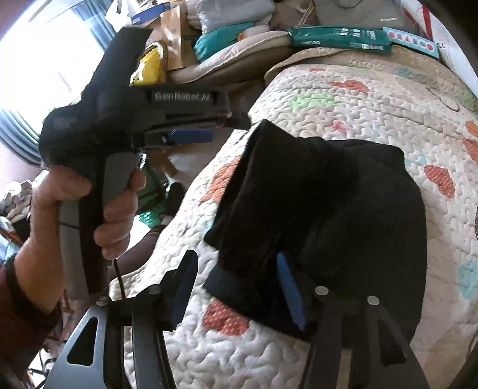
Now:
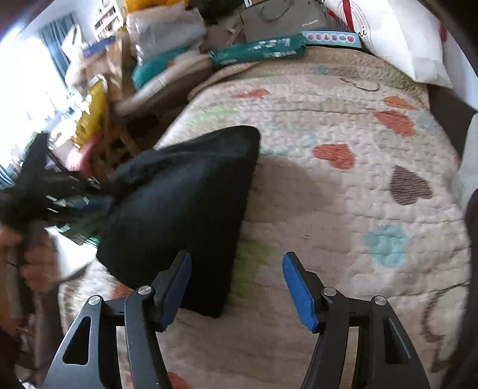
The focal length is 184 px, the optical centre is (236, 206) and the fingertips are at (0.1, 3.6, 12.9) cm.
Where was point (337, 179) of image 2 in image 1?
[444, 208]
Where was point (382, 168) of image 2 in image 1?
[470, 202]
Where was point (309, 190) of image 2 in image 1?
[426, 215]
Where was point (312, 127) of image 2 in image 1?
[418, 141]
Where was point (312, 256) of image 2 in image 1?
[428, 283]
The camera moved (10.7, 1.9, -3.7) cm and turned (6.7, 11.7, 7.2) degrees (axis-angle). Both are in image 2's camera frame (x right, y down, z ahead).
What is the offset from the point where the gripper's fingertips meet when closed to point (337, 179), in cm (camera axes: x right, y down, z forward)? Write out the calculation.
In image 1: (444, 208)
Lens distortion: too large to triangulate
Estimated depth ≈ 19.9 cm
Right of the camera ≈ 12.4 cm
Down from the camera ≈ -3.2 cm
Offset = (right, down, depth) - fingertips = (12.4, -3.2, 19.9) - (0.1, 3.6, 12.9) = (12.3, -6.8, 7.0) cm
Between the fingers? no
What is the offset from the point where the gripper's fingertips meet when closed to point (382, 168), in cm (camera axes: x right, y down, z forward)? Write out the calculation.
In image 1: (470, 202)
Lens distortion: too large to triangulate
Estimated depth ≈ 18.6 cm
Right of the camera ≈ 19.7 cm
Down from the camera ≈ -5.1 cm
Offset = (right, down, depth) - fingertips = (19.7, -5.1, 18.6) - (0.1, 3.6, 12.9) = (19.6, -8.7, 5.7) cm
Between the fingers? no
